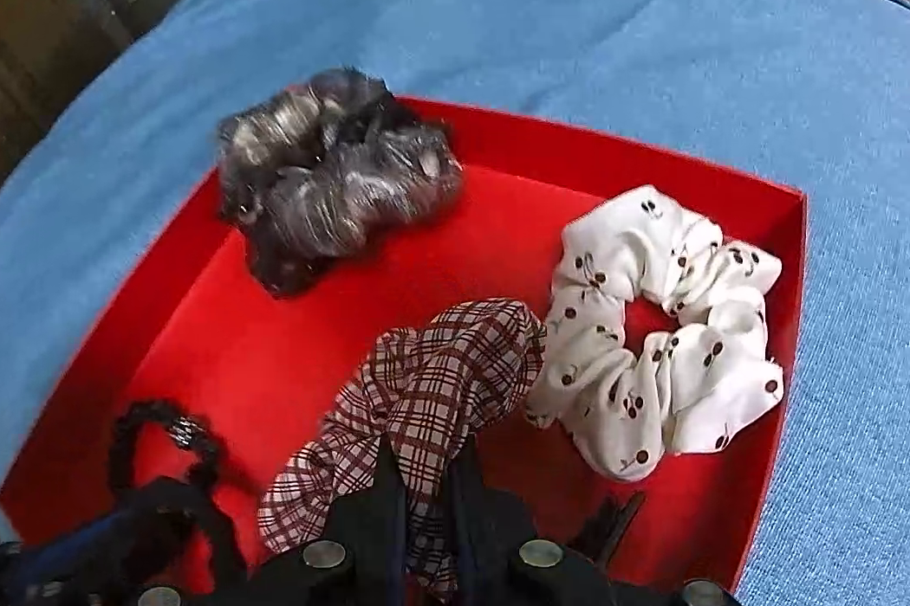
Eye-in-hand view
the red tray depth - 0.128 meters.
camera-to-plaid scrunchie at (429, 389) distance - 0.114 meters.
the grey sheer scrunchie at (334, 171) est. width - 0.087 meters.
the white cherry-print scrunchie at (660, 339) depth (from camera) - 0.134 meters.
